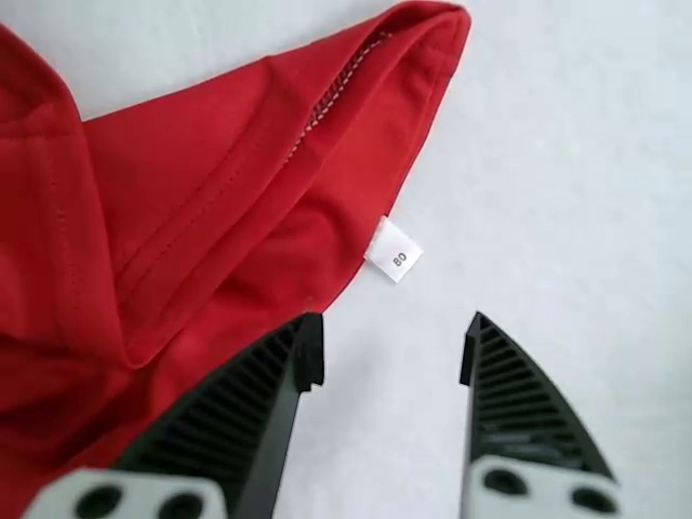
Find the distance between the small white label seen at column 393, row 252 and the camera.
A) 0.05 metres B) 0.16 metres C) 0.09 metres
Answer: B)
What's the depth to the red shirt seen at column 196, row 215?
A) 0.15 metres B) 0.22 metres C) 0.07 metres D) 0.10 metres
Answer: A)
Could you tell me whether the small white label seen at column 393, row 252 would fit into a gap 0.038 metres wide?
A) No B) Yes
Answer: B)
